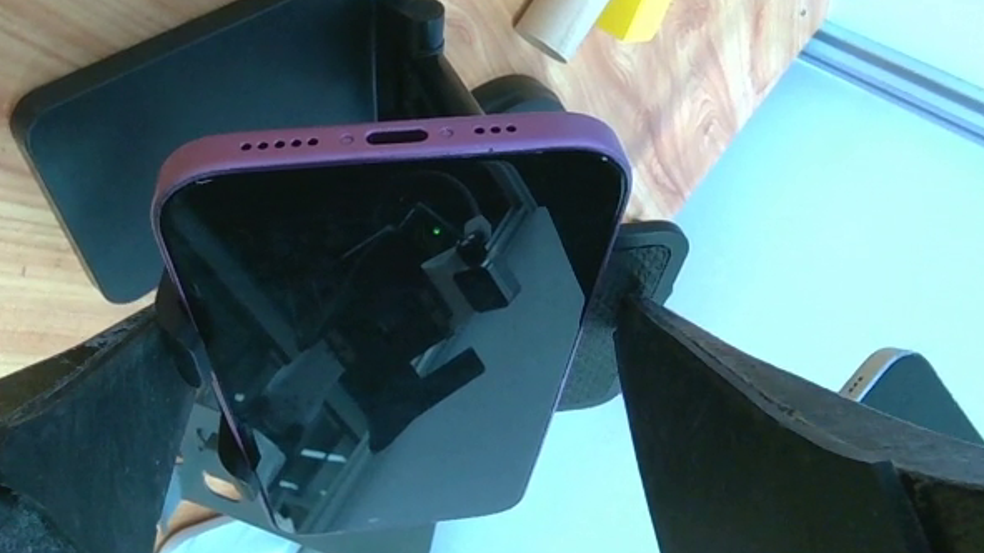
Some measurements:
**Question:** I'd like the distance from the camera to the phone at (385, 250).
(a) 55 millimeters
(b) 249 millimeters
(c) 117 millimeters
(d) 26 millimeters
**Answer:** c

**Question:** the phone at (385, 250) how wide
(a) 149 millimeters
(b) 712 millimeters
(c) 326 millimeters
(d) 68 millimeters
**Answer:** d

